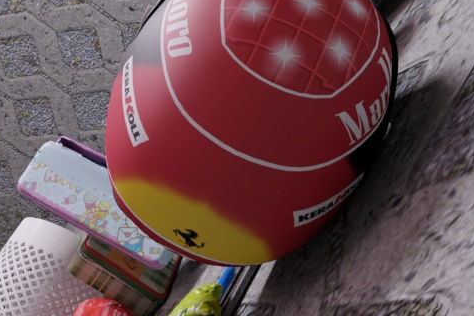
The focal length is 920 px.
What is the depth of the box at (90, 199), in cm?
103.8
